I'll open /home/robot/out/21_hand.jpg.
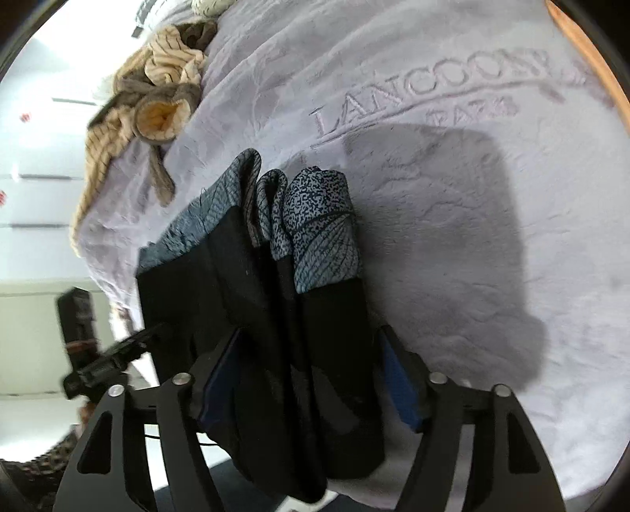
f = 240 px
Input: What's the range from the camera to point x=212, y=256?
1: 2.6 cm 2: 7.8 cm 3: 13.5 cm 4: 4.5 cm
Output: 3
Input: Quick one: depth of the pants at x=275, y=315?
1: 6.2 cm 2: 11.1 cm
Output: 2
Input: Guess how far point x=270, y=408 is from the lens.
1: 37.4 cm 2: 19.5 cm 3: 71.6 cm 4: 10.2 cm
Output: 4
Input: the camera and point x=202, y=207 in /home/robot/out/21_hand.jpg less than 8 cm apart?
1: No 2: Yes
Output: 1
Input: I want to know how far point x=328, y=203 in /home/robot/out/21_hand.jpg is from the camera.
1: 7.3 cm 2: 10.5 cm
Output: 2
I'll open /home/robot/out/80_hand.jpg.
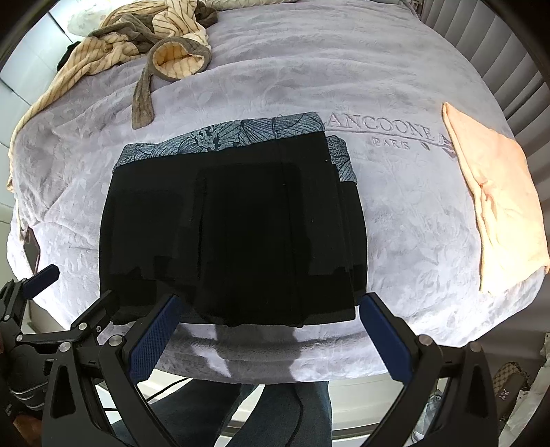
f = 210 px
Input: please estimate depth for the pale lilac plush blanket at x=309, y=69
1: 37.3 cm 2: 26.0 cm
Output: 2
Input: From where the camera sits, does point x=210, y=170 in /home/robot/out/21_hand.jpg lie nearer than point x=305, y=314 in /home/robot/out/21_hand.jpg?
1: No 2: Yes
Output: 1
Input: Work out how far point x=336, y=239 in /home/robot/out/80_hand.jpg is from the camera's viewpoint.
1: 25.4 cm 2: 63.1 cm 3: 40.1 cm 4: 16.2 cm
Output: 4
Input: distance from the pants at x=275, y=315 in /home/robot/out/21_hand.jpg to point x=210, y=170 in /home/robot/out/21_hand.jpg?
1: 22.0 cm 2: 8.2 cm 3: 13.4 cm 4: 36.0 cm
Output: 1
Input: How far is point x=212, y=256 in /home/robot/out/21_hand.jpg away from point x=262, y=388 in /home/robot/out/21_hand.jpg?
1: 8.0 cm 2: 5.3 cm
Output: 1
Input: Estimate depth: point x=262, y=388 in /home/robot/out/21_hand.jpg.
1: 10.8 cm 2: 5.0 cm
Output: 1
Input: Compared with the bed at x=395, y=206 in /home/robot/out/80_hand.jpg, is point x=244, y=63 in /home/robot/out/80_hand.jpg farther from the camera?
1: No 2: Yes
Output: 2
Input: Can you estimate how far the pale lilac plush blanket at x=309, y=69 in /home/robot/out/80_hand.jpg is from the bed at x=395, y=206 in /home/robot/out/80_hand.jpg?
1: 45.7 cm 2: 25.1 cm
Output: 2
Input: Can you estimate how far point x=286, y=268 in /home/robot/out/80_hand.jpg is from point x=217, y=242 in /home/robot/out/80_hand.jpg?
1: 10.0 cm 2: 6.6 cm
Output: 2
